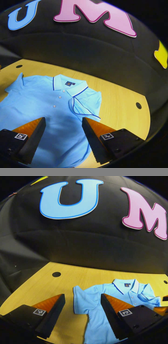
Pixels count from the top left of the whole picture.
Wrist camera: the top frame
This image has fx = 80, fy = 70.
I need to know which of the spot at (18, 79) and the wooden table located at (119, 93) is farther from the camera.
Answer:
The wooden table located at (119, 93)
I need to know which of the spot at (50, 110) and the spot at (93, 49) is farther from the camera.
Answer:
The spot at (93, 49)
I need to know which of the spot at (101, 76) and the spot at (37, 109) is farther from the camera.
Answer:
The spot at (101, 76)
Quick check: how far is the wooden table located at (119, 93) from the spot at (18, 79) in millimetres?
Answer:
532 mm
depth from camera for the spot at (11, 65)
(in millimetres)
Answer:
371 mm
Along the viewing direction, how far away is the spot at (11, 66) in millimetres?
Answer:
360 mm
